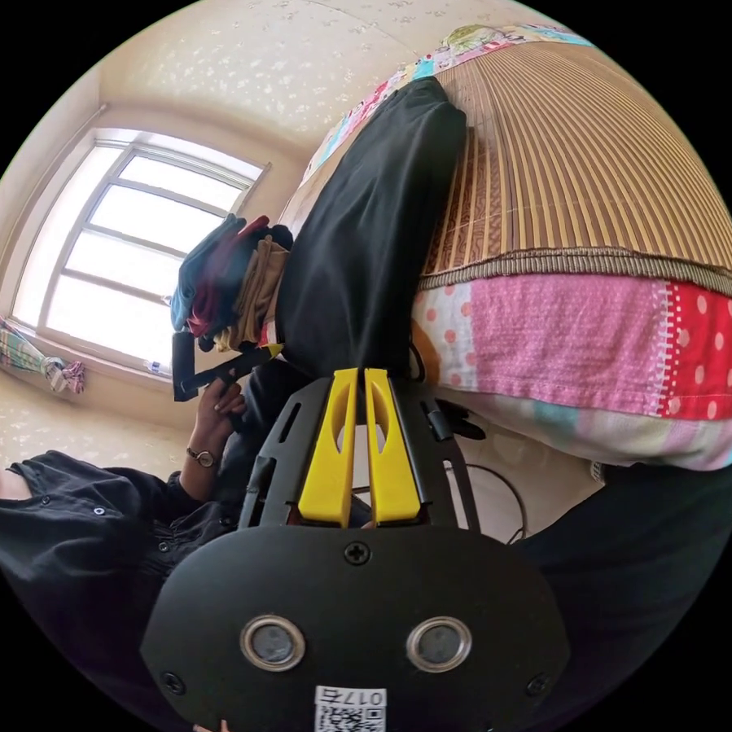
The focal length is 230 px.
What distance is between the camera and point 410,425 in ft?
0.277

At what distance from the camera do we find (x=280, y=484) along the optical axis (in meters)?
0.062

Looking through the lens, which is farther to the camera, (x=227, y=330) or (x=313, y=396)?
(x=227, y=330)

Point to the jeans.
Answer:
(365, 247)

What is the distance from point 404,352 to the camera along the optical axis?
0.170m

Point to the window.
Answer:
[137, 247]

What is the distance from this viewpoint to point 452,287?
0.140m

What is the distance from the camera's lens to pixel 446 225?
0.512ft

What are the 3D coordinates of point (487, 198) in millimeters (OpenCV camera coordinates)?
(89, -123, 128)

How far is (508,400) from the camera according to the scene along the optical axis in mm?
127

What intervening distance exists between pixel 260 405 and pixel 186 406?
1.299 meters

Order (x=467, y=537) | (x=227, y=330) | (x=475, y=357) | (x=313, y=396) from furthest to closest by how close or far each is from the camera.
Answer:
(x=227, y=330), (x=475, y=357), (x=313, y=396), (x=467, y=537)

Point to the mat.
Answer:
(585,166)

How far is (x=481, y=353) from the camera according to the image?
131 millimetres

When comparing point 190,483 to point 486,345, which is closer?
point 486,345

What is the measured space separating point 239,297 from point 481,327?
534 mm

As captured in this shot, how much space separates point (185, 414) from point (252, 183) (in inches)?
68.22

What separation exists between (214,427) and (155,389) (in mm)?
1355

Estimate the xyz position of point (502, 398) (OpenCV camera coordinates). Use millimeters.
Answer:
(88, 20, 131)

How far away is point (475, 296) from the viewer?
0.412 ft
